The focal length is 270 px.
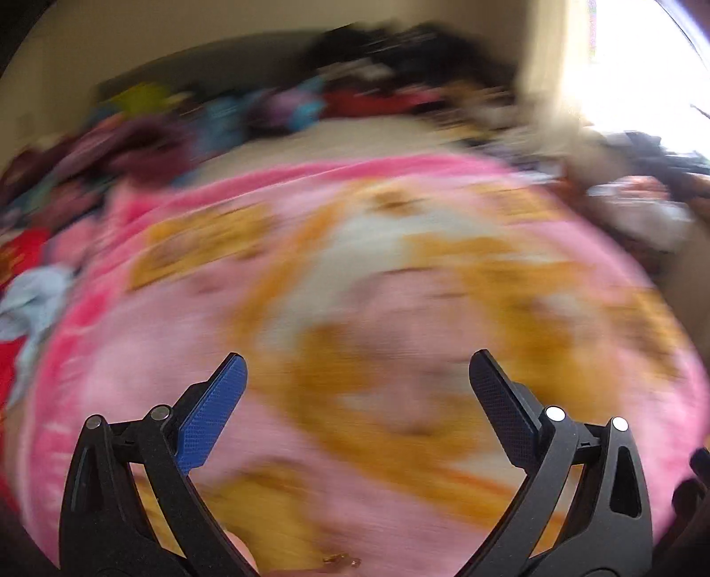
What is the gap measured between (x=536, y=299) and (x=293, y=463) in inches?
11.19

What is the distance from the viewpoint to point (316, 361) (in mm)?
207

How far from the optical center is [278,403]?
180mm

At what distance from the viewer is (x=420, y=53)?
3.484 ft

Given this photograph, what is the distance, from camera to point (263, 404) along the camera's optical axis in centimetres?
17.8

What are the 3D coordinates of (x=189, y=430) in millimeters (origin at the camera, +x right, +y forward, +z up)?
(-49, 61, -44)

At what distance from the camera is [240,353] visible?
20.9 centimetres

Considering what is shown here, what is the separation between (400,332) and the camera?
228mm

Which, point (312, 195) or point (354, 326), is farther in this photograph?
point (312, 195)

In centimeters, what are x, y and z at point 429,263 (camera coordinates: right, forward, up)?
(8.4, 30.1, 2.1)

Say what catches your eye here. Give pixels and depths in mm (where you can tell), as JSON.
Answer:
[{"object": "pale blue-white crumple", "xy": [33, 297]}, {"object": "pink blanket", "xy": [381, 310], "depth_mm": 246}]

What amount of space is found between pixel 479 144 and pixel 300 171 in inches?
45.87

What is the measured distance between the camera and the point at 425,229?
35.4cm

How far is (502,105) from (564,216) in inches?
48.09

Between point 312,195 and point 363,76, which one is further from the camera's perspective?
point 363,76

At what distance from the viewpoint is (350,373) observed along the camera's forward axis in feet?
0.66

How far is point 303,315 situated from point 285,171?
0.36 metres

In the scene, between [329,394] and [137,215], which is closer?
[329,394]
